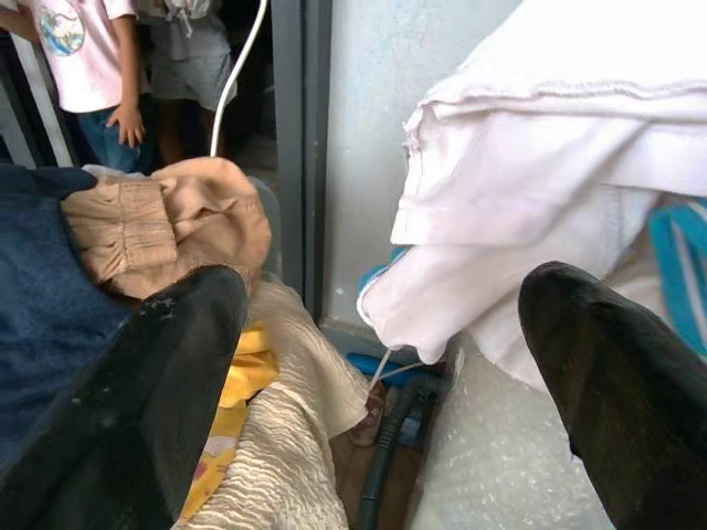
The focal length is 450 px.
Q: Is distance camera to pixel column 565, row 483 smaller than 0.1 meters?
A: no
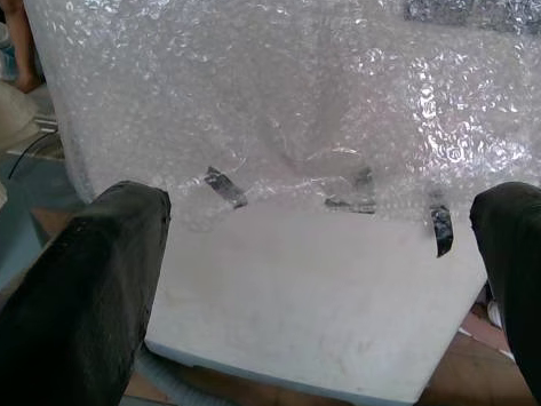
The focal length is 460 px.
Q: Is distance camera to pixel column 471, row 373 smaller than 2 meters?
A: yes
